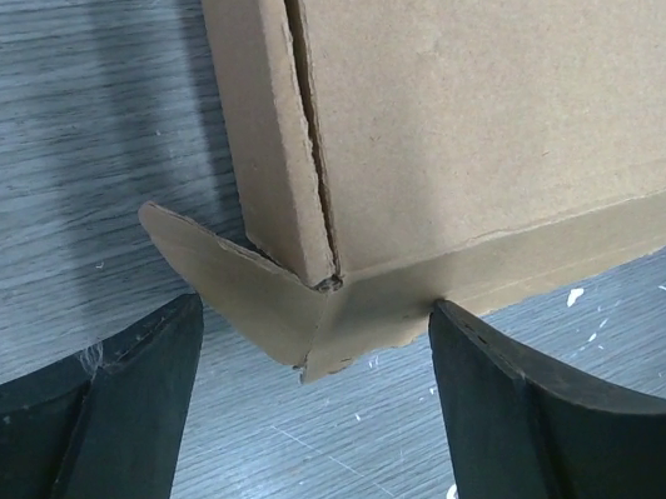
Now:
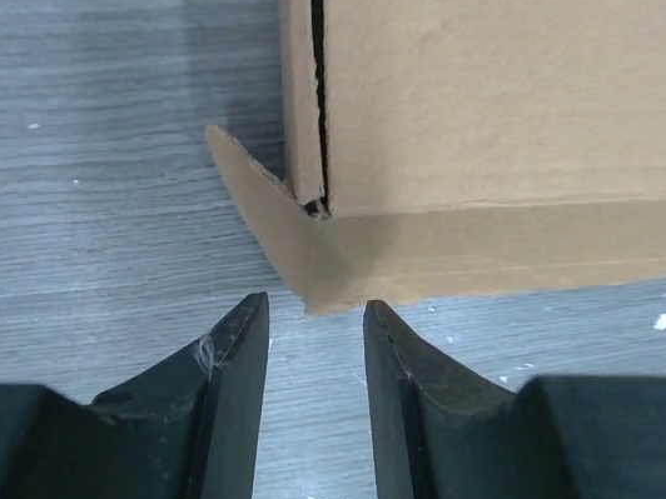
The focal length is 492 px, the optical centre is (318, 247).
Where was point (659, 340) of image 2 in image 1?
[571, 316]
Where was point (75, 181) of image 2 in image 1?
out of view
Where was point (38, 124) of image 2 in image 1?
out of view
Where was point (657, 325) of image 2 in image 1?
[568, 302]
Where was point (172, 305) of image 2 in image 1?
hidden
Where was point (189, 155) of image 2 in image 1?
[12, 213]
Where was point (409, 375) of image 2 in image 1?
on the gripper
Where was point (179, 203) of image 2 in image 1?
[11, 275]
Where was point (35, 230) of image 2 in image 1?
out of view
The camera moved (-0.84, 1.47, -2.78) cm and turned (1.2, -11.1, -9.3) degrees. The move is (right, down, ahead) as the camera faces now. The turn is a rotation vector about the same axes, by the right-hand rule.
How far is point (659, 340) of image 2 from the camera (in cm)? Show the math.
Same point in image 1: (571, 316)
Lens distortion: small
Without the rotation = (571, 316) rotated by (-1.2, 11.1, 9.3) degrees = (689, 390)
Disparity in y = 390 - 340 = 50 px
Pixels from centre = 390 - 247 = 143 px
Depth = (focal length · move down - pixels from centre · move ahead) / disparity = (492 · 1.47 - 143 · (-2.78)) / 50 = (723.24 - (-397.54)) / 50 = 1120.78 / 50 = 22.4 cm
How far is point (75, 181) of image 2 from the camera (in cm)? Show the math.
Same point in image 1: out of view, so can't triangulate
Depth by eye ≈ 16.9 cm
